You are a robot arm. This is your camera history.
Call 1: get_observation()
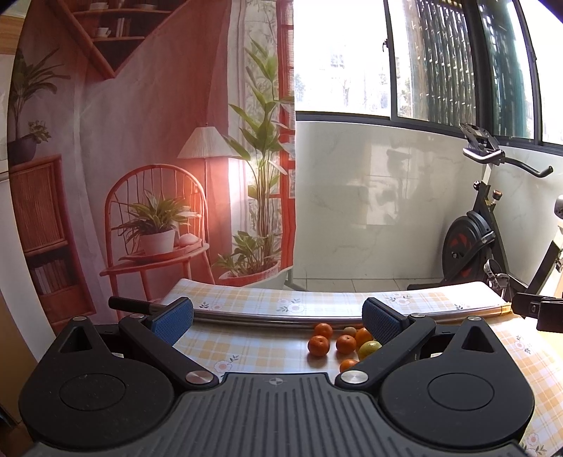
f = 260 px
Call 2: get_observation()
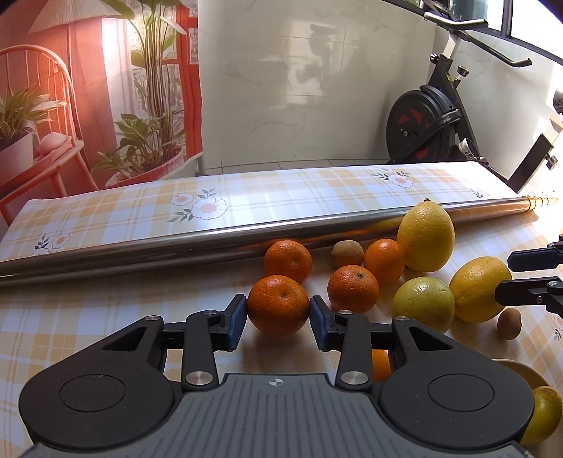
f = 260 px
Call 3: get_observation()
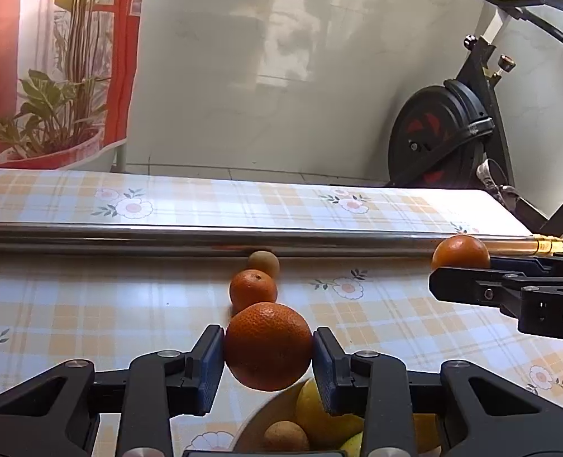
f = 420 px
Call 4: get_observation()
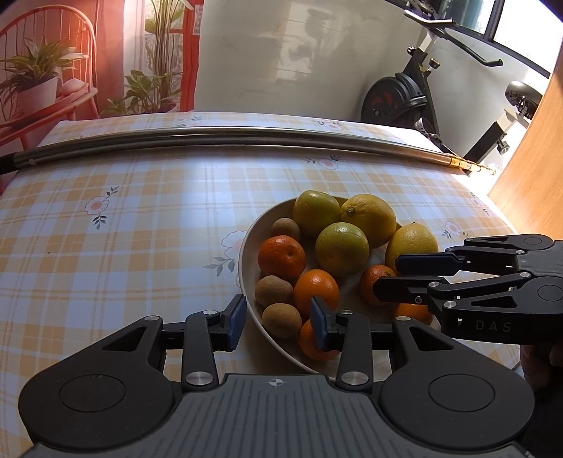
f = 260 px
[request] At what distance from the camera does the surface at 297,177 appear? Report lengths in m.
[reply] 0.342 metres
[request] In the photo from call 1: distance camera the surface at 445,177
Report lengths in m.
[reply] 1.374 metres
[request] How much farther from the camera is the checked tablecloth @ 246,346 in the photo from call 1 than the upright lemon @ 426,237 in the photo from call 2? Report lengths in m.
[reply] 0.271 metres
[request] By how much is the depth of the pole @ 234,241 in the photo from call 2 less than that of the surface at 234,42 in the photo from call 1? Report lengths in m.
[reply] 0.662 metres
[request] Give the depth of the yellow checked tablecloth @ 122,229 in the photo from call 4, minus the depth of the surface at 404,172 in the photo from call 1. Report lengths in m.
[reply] -1.181 metres
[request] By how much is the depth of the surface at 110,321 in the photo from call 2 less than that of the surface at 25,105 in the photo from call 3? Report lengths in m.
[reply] 0.631 metres
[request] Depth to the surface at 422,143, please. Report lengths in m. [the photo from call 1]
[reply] 1.335 metres
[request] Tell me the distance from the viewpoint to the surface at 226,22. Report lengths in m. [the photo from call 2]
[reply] 0.823 metres
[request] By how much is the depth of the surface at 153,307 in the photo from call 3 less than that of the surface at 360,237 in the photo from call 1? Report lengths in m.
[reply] 1.259 metres
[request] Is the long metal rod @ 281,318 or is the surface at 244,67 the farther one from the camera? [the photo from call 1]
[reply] the surface at 244,67
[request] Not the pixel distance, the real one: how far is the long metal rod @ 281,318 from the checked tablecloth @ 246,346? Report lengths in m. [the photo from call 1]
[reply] 0.091 metres
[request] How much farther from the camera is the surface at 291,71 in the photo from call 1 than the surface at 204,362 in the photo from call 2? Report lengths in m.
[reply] 1.028 metres
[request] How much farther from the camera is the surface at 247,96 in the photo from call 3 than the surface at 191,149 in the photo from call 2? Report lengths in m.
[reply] 0.446 metres
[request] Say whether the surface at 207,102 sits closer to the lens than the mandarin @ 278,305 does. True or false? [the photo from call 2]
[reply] false
